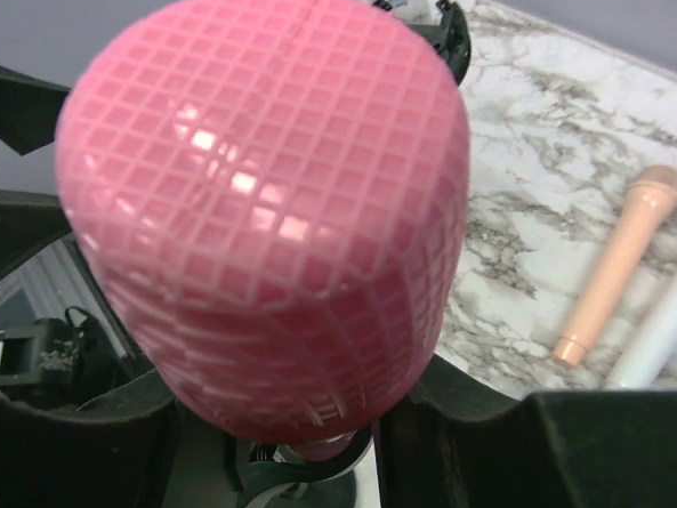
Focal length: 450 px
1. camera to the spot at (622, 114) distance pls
54.6 centimeters
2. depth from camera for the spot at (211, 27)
6.5 centimeters
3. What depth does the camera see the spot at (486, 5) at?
68.7 centimeters
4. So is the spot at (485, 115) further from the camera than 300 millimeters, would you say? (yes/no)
yes
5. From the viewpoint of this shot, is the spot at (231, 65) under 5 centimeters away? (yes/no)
no
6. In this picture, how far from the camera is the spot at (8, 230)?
21.5 centimeters
